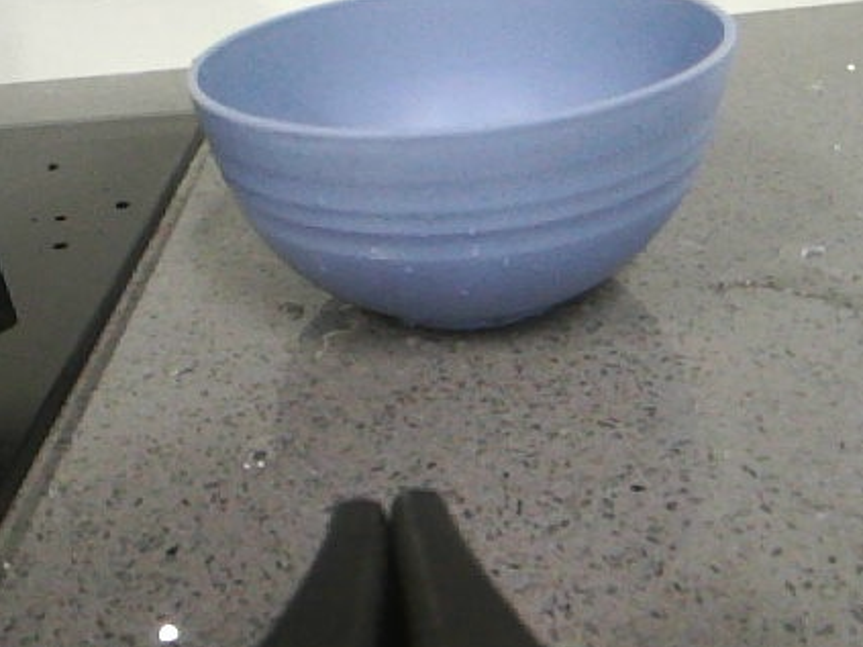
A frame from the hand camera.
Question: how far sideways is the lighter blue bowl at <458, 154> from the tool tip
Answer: right 0.6 in

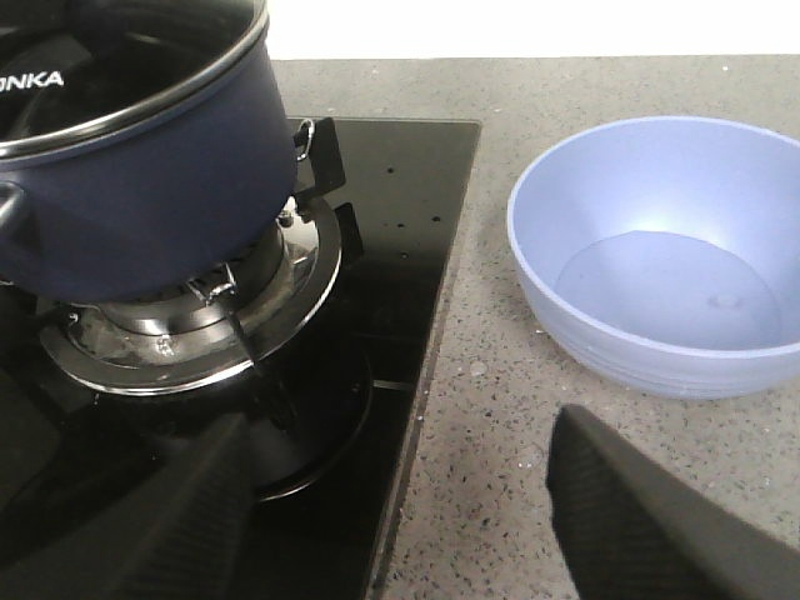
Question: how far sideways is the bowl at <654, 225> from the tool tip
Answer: right 5.4 in

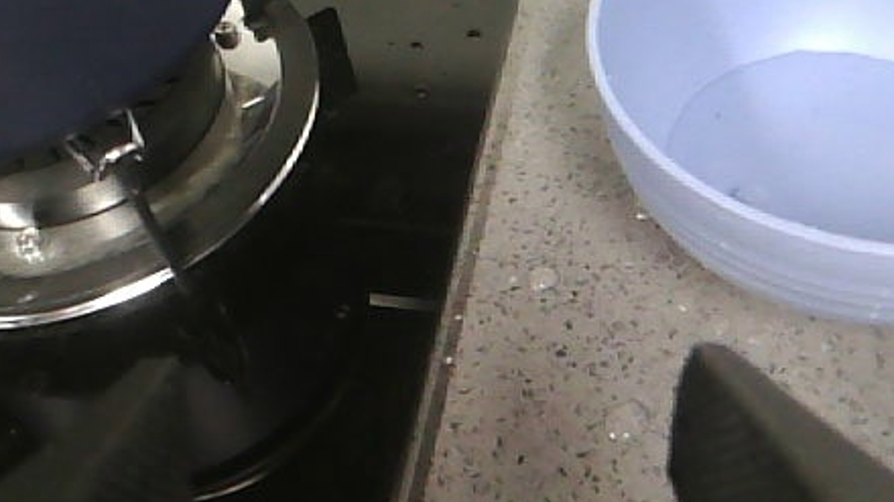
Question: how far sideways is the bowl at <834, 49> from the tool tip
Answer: right 5.2 in

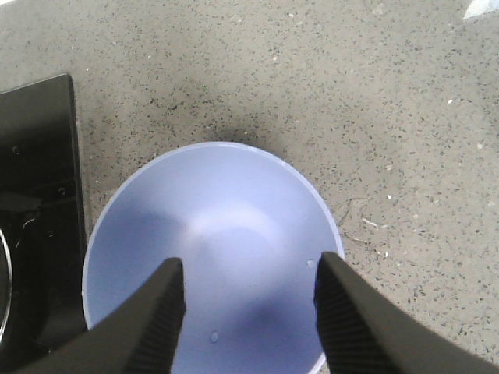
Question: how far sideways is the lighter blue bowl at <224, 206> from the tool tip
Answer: left 0.8 in

